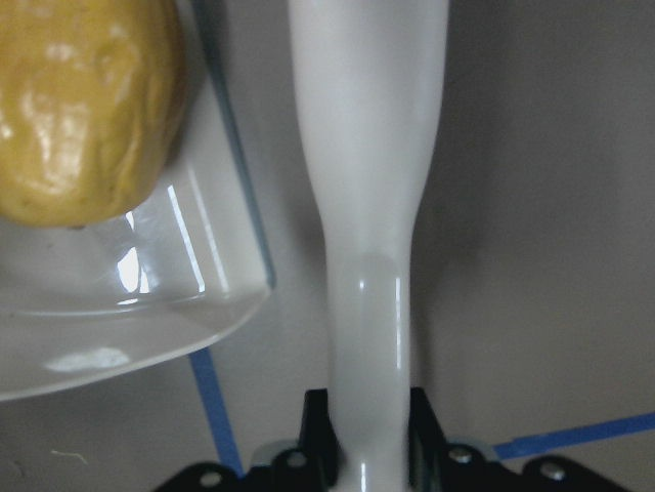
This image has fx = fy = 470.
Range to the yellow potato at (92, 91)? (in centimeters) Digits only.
14.3

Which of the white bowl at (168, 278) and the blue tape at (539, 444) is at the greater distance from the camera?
blue tape

